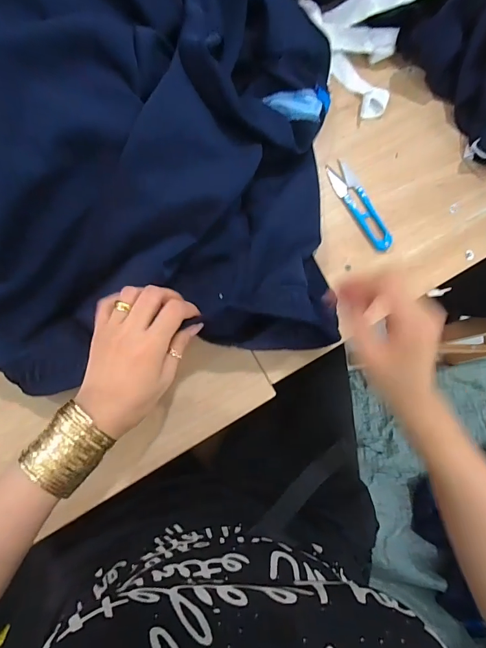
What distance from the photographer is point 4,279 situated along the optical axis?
31.6cm

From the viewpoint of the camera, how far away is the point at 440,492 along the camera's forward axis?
1.032ft

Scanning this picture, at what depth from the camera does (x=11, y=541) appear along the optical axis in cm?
26.7

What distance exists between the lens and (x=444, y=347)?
1039mm

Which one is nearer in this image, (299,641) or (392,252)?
(299,641)

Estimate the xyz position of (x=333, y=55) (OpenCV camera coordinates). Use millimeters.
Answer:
(108, -319, 449)

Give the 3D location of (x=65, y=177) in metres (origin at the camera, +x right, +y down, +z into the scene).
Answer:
(-0.143, -0.118, 0.301)

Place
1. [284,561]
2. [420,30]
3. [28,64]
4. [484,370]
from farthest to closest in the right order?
[484,370]
[420,30]
[284,561]
[28,64]

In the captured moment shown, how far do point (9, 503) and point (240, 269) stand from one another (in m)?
0.28

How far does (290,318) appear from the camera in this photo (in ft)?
1.15

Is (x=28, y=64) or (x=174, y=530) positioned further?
(x=174, y=530)

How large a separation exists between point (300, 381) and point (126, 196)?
1.081 feet

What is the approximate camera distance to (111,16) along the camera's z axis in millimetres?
292

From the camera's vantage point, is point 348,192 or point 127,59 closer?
point 127,59

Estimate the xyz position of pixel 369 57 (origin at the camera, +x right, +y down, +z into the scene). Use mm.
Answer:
(154, -321, 457)

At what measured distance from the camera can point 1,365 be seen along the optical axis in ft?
1.12

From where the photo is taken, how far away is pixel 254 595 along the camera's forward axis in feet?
0.65

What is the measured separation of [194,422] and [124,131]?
288 millimetres

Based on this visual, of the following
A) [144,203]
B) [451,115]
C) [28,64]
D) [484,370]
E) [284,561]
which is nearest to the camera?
[28,64]

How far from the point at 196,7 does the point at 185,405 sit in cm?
38.1

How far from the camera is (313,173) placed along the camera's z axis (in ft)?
1.43

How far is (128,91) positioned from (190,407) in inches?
11.86

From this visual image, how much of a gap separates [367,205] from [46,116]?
33.7 centimetres
